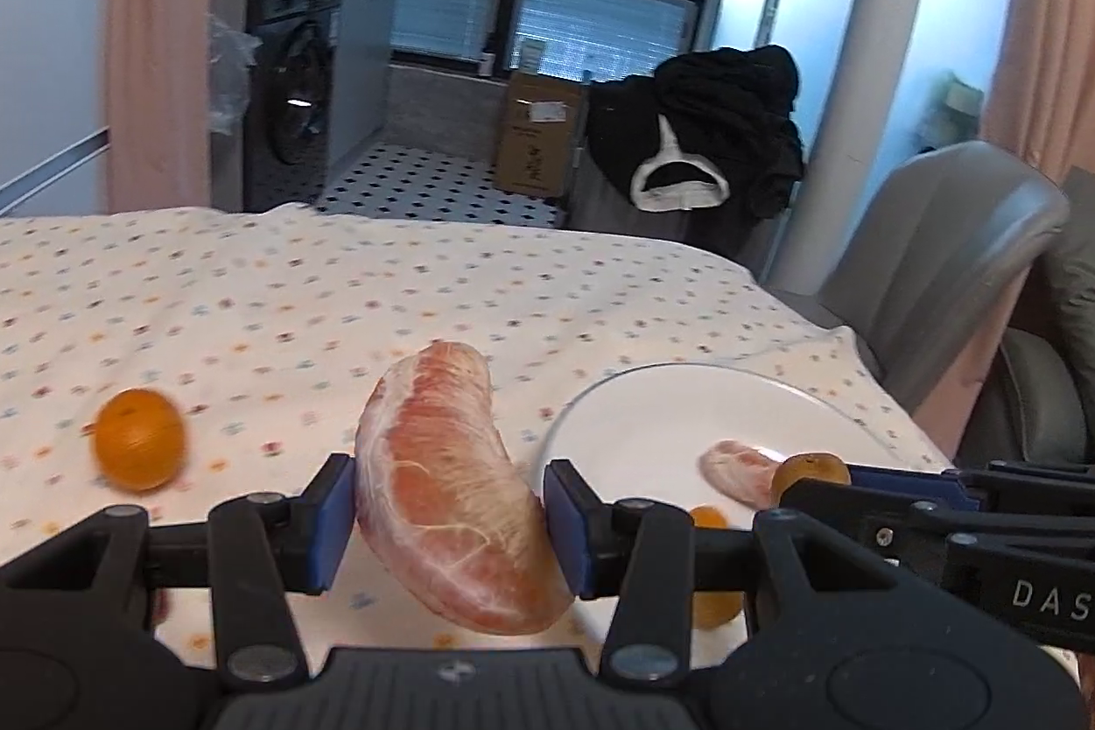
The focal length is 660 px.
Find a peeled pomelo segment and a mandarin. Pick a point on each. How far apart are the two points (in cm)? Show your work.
Peeled pomelo segment: pixel (457, 491), depth ≈ 13.9 cm
Mandarin: pixel (139, 453), depth ≈ 23.6 cm
Gap in the image plane ≈ 12.8 cm
Depth gap = 23.6 - 13.9 = 9.7 cm
Straight-line distance = √(gap in the image plane² + depth gap²) = √(12.8² + 9.7²) = 16.1 cm
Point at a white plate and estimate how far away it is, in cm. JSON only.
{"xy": [645, 425], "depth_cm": 29.9}
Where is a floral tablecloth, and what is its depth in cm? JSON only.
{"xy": [111, 328], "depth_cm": 33.6}
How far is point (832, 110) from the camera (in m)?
1.093
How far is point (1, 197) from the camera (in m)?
0.793
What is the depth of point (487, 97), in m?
2.625
